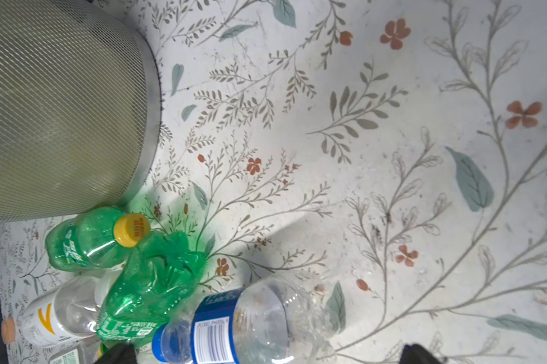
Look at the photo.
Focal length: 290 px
Is more or less of the orange cap @ 133,227 found on the photo's right half than on its left half?
Answer:
less
If pixels are streamed from the bottom row upward, does the green bottle @ 92,241 arrive after the blue-capped bottle @ 255,334?
Answer:
yes
In the camera view, is neither 'the gripper is left of the orange cap @ 133,227' nor 'the orange cap @ 133,227 is right of the gripper' false?
Answer:
no
Reading the camera's view from left to right, is the gripper reached after the green bottle @ 92,241?
Answer:
yes
Which horizontal direction in the image must a gripper holding the green bottle @ 92,241 go to deliver it to the blue-capped bottle @ 255,334, left or right?
Answer:
right
